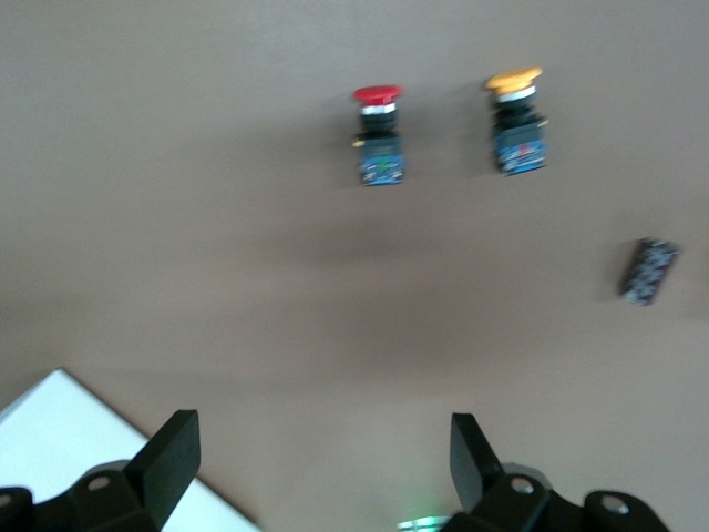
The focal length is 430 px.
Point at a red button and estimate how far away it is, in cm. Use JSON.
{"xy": [380, 94], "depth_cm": 33.8}
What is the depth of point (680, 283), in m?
0.443
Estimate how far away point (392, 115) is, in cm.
34.8
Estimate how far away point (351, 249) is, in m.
0.426
